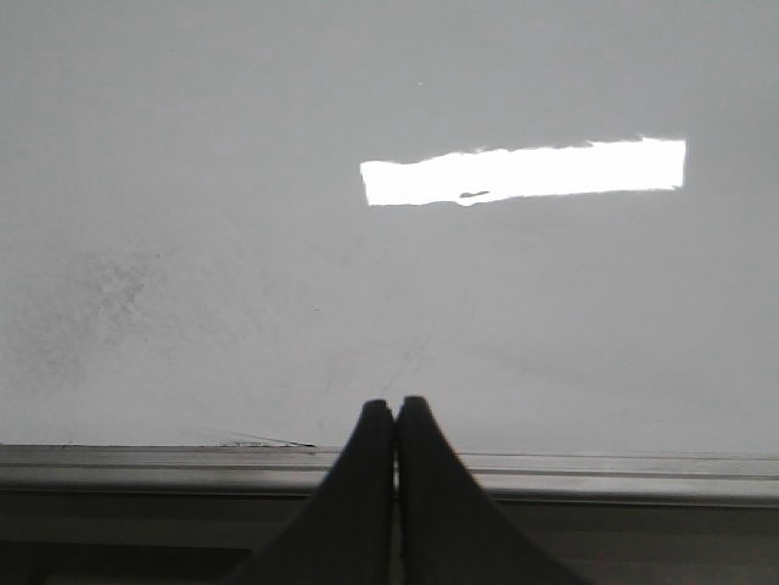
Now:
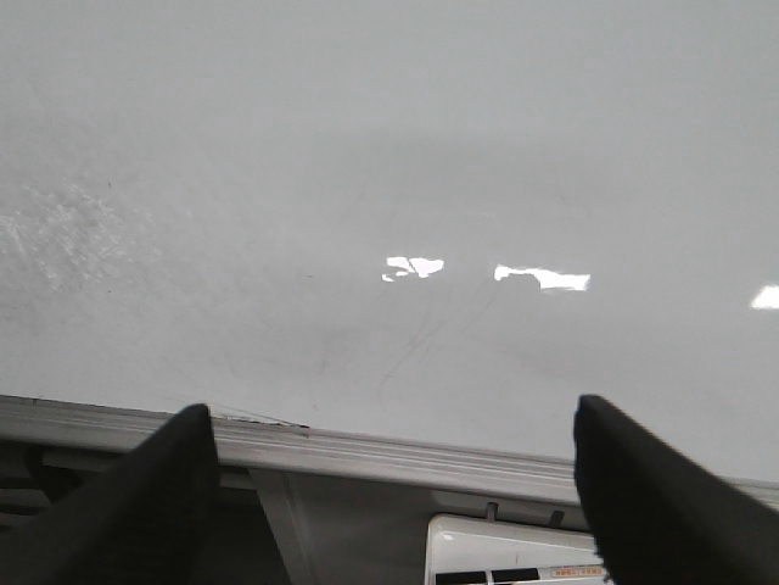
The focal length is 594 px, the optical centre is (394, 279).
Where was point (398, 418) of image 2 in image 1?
hidden
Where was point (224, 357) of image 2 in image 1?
[240, 388]
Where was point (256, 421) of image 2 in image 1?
[266, 445]
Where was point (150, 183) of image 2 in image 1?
[190, 251]
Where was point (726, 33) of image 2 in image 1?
[616, 104]
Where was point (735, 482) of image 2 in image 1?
[720, 455]
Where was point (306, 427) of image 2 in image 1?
[312, 446]
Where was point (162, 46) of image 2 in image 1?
[209, 156]
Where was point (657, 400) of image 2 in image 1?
[629, 384]
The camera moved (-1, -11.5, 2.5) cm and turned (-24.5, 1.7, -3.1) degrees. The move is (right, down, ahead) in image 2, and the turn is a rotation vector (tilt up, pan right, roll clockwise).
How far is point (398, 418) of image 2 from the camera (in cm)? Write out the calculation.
Match in image 1: hidden, so can't triangulate
Depth by eye ≈ 26.4 cm
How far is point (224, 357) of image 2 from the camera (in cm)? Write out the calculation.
Match in image 1: (240, 388)
Lens distortion: small
With the camera's turn undone = (240, 388) rotated by (24.5, -1.7, 3.1) degrees = (219, 120)
Shift in y = 120 - 357 = -237 px
Pixels from centre = 120 - 279 = -159 px
Depth = (focal length * move down - pixels from centre * move ahead) / shift = (594 * (-11.5) - (-159) * 2.5) / (-237) = (-6831 - (-397.5)) / (-237) = -6433.5 / (-237) = 27.1 cm
